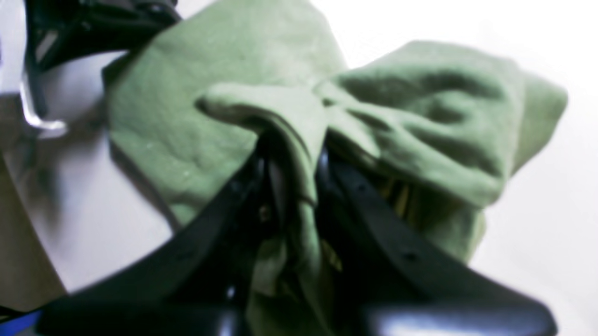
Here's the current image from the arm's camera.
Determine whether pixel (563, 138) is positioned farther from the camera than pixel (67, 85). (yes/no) yes
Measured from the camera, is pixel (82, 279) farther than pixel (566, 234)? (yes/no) no
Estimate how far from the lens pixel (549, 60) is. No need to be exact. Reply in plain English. It's 209 millimetres away.
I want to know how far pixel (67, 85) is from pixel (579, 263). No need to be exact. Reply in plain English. Looks like 393 millimetres.
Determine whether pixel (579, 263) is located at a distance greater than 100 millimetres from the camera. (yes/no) yes
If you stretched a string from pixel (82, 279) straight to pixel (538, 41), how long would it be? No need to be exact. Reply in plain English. Approximately 376 millimetres.
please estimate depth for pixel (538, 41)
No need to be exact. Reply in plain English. Its depth is about 209 millimetres.
